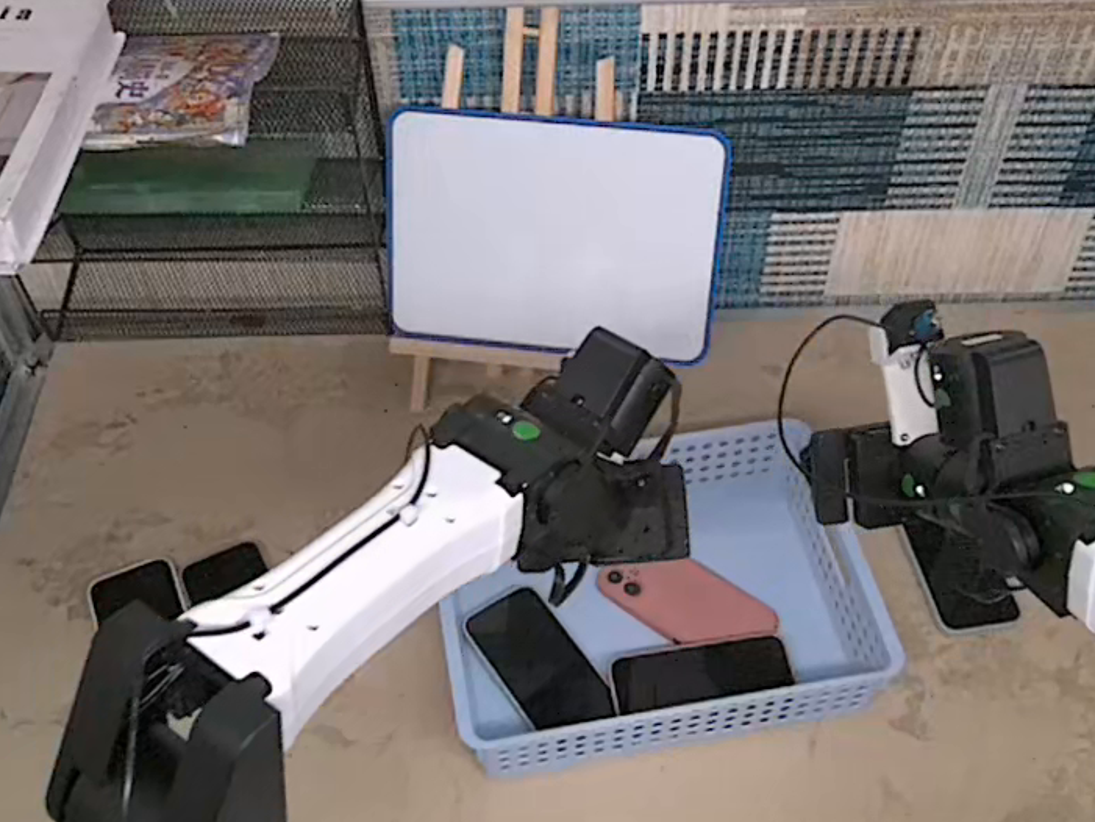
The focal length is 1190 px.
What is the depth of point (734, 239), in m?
1.202
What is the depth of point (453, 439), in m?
0.625
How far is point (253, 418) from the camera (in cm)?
115.1
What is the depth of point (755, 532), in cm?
105.9
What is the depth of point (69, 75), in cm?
80.4
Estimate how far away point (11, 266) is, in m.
0.734
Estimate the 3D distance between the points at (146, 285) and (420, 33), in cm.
40.4
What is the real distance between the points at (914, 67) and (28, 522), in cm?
90.4
